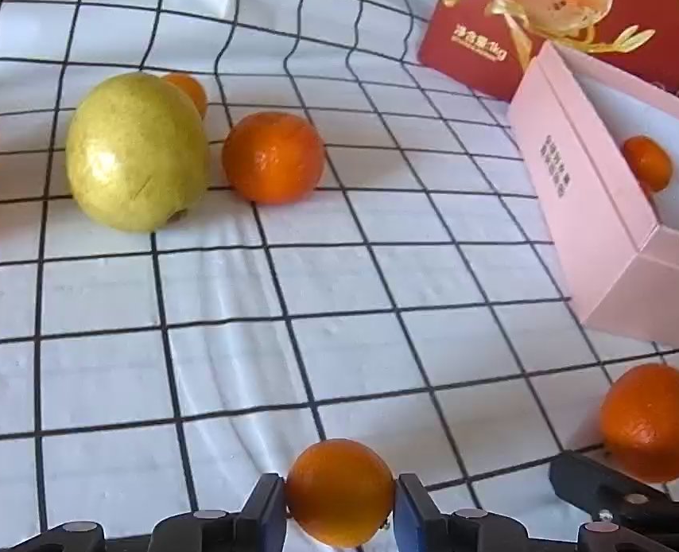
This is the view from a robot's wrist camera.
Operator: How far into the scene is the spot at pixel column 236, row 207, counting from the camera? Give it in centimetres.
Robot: approximately 26.9 cm
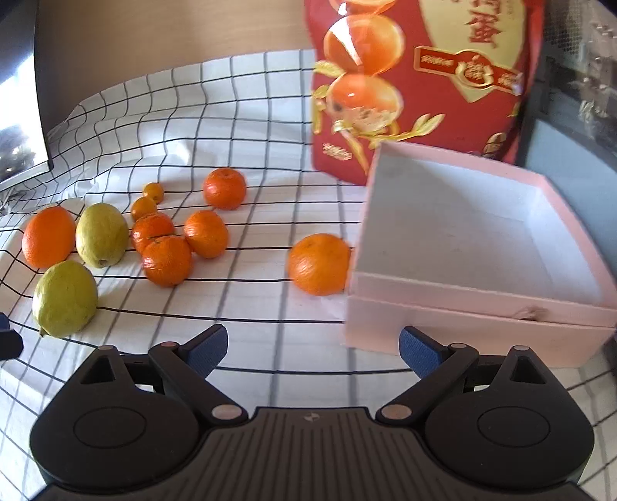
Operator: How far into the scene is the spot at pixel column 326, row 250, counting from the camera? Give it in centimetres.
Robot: approximately 19.8 cm
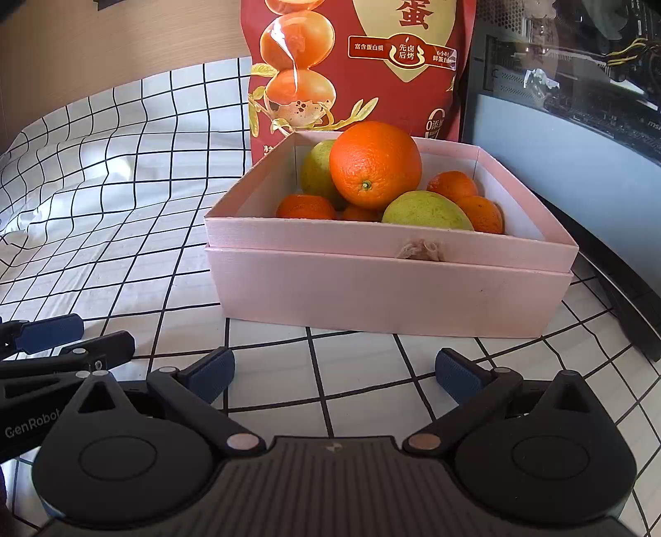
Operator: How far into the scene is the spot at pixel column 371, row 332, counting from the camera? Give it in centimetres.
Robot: approximately 17.4 cm
